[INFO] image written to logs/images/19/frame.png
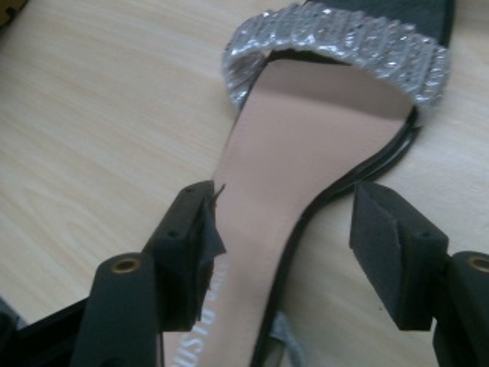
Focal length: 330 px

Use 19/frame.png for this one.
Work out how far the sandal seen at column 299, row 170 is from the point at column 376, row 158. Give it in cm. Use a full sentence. Measured point to point, the sandal seen at column 299, row 170 and the point at column 376, row 158 are 3.6 centimetres apart.
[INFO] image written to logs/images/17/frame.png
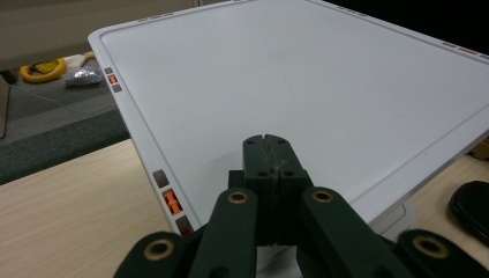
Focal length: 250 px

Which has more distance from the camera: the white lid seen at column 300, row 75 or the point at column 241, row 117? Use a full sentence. Out of the point at column 241, row 117 and the white lid seen at column 300, row 75, the one further from the camera is the white lid seen at column 300, row 75.
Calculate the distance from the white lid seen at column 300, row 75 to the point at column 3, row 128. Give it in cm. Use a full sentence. From the white lid seen at column 300, row 75 to the point at column 3, row 128 it is 178.9 centimetres.
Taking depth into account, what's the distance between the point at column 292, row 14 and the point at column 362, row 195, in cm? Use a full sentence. The vector from the point at column 292, row 14 to the point at column 362, row 195 has a length of 22.2 centimetres.
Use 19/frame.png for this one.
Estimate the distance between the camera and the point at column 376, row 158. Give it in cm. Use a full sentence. The point at column 376, row 158 is at a depth of 15.2 centimetres.
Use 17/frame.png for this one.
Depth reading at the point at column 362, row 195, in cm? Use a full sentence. The scene depth at the point at column 362, row 195 is 8.6 centimetres.
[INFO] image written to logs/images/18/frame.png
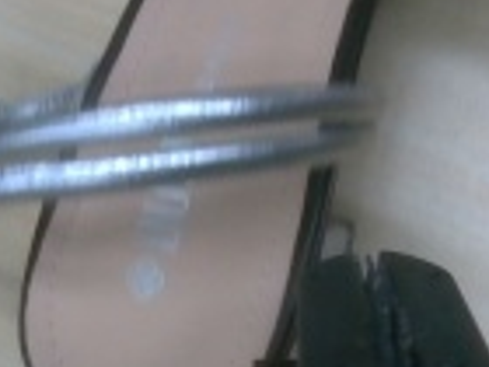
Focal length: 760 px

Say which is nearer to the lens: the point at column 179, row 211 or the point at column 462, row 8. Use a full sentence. Of the point at column 462, row 8 and the point at column 179, row 211, the one nearer the lens is the point at column 179, row 211.
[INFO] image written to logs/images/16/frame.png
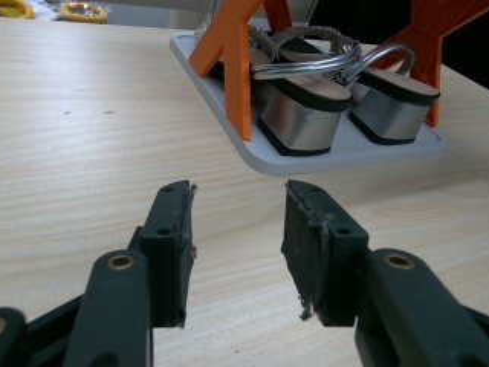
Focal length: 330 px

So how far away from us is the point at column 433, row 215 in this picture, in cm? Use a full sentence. The point at column 433, row 215 has a depth from the camera of 28.6 centimetres.
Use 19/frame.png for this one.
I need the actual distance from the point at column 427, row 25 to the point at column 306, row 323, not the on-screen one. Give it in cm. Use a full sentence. As the crow flies, the point at column 427, row 25 to the point at column 306, row 323 is 15.3 centimetres.
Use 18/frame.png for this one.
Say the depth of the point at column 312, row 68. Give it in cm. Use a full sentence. Measured from the camera, the point at column 312, row 68 is 15.2 centimetres away.
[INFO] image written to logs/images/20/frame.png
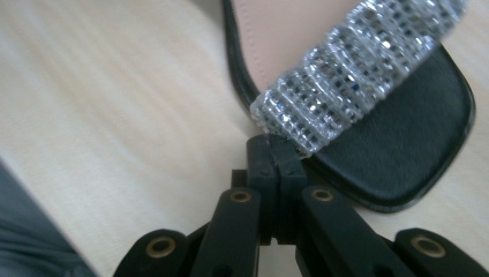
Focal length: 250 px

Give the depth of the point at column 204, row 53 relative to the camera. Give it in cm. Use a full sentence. From where the picture was taken, the point at column 204, row 53 is about 12.8 centimetres away.
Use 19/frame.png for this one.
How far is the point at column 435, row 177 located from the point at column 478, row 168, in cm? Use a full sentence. Going straight from the point at column 435, row 177 to the point at column 478, row 168 covers 1.8 centimetres.
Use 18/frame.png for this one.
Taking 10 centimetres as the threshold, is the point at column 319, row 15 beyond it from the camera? Yep.
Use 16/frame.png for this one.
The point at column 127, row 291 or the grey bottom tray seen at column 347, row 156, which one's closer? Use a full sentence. Looking at the grey bottom tray seen at column 347, row 156 and the point at column 127, row 291, the camera sits closer to the point at column 127, row 291.
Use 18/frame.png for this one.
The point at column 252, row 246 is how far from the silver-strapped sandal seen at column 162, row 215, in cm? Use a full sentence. The estimated distance from the point at column 252, row 246 to the silver-strapped sandal seen at column 162, row 215 is 1.9 centimetres.
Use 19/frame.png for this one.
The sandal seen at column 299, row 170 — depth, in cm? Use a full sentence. The sandal seen at column 299, row 170 sits 15.8 centimetres from the camera.
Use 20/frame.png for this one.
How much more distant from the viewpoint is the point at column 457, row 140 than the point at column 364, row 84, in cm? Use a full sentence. The extra depth of the point at column 457, row 140 over the point at column 364, row 84 is 2.8 centimetres.
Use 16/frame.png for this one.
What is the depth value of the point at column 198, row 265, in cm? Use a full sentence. The camera's distance to the point at column 198, row 265 comes out to 18.6 centimetres.
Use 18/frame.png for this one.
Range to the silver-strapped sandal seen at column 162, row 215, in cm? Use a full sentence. The camera is separated from the silver-strapped sandal seen at column 162, row 215 by 14.8 centimetres.
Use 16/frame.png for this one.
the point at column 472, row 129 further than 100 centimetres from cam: Nope.
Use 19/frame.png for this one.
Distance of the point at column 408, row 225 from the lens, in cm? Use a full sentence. The camera sees the point at column 408, row 225 at a depth of 7.4 centimetres.
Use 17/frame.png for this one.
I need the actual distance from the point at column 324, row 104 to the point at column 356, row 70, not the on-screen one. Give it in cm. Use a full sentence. The 3D distance between the point at column 324, row 104 and the point at column 356, row 70 comes to 5.0 centimetres.
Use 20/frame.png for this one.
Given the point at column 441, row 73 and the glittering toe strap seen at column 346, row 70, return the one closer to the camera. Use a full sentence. Between the point at column 441, row 73 and the glittering toe strap seen at column 346, row 70, the lens is nearest to the glittering toe strap seen at column 346, row 70.
